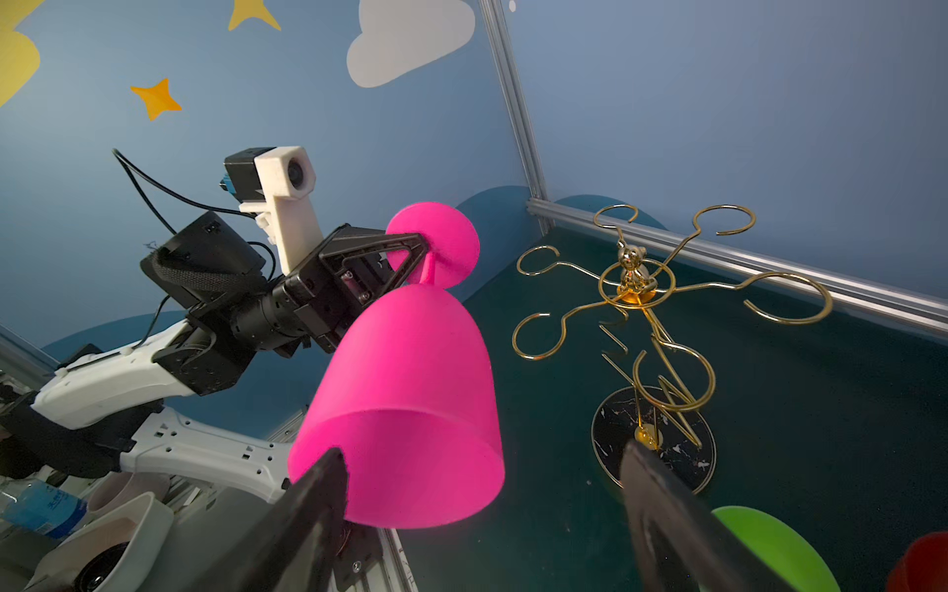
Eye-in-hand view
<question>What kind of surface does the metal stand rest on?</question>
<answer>A dark green tabletop</answer>
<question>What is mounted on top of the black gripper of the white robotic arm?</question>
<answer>A small camera in a white housing is mounted above the gripper.</answer>
<question>Do I correct left or right to get aligned with the rack at 633,279? Reply in plain English.</question>
<answer>Right, as far as I can tell.</answer>
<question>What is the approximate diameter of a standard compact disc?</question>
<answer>A standard compact disc is about 12 centimetres in diameter.</answer>
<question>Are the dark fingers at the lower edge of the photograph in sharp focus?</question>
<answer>No, the dark fingers at the lower edge appear blurred.</answer>
